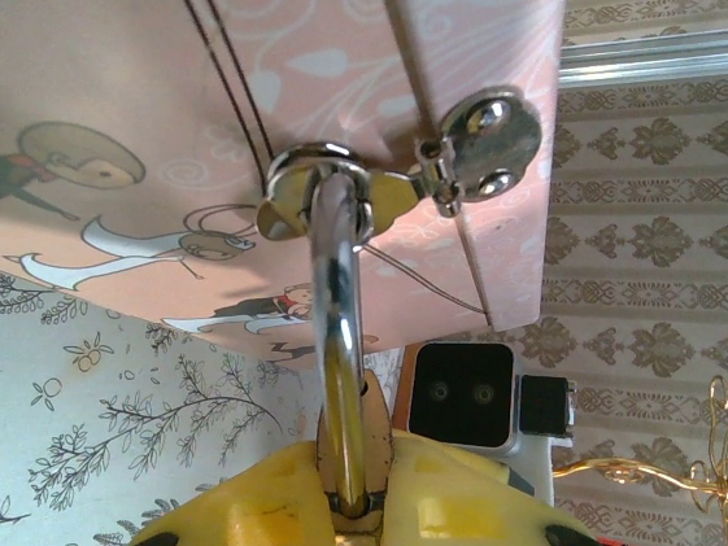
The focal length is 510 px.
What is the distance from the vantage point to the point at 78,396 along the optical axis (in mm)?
155

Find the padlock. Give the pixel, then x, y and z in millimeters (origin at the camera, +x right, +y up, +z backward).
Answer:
[338,313], at (-4, -5, -68)

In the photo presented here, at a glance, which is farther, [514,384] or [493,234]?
[514,384]

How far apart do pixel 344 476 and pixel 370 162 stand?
4.8 centimetres

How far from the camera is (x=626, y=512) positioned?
609 mm

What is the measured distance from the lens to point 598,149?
0.716m

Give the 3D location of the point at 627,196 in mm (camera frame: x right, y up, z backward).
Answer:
(355, 103, -688)

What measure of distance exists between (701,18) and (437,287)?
74.6 cm

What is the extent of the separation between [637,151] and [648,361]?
0.937 feet

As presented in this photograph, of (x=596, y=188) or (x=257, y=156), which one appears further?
(x=596, y=188)

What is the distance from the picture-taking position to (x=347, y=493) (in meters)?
0.075

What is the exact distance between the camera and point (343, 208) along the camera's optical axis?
6.9cm

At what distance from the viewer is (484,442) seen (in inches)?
7.49

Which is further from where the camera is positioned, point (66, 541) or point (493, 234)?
point (66, 541)

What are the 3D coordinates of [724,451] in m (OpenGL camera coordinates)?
(0.355, -0.176, -0.496)

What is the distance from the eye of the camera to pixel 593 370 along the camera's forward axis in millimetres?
652

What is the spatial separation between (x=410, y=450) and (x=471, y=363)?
126 mm

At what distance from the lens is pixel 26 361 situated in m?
0.138
